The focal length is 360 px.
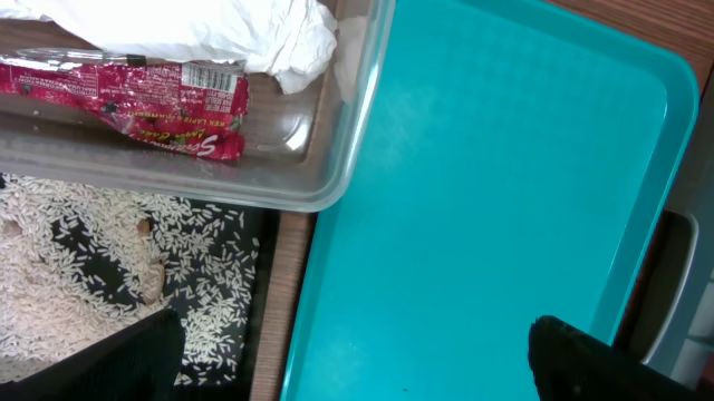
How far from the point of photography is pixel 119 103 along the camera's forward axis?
0.21 meters

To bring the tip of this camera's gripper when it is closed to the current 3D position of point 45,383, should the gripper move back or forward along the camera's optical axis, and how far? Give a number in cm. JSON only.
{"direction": "back", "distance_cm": 3.8}

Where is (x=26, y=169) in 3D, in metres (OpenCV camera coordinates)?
(-0.141, -0.014, 0.153)

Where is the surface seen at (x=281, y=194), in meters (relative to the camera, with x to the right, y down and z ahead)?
(-0.036, -0.004, 0.170)

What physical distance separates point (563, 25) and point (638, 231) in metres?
0.20

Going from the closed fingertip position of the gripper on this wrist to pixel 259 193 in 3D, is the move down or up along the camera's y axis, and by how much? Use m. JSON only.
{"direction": "up", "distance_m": 0.038}

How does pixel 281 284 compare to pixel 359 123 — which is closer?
pixel 359 123

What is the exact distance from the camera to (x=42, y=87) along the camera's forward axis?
0.622ft

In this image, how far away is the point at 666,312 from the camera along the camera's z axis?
1.074 ft

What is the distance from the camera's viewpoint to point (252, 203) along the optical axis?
16.8cm

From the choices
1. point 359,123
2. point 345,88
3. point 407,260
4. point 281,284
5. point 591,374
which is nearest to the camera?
point 591,374

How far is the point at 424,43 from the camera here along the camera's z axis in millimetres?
267

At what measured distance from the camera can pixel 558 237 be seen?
0.32 m

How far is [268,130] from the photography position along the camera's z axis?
257 millimetres

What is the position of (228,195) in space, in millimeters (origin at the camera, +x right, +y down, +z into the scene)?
(-59, -3, 165)

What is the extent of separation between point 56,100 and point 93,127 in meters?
0.03

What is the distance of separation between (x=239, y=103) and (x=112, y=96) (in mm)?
71

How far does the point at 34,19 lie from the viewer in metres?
0.20

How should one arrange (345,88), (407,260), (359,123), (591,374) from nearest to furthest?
1. (591,374)
2. (359,123)
3. (345,88)
4. (407,260)

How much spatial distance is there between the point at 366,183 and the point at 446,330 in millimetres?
151

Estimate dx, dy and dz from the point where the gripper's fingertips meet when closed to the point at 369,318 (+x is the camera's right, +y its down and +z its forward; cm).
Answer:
(1.0, 6.2, 20.4)

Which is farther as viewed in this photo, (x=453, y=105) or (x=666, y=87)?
(x=666, y=87)

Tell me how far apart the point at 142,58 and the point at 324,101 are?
0.374 feet

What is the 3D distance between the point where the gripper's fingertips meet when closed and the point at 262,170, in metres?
0.17

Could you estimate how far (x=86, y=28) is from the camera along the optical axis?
0.662ft

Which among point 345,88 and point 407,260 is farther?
point 407,260

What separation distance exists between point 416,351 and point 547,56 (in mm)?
269
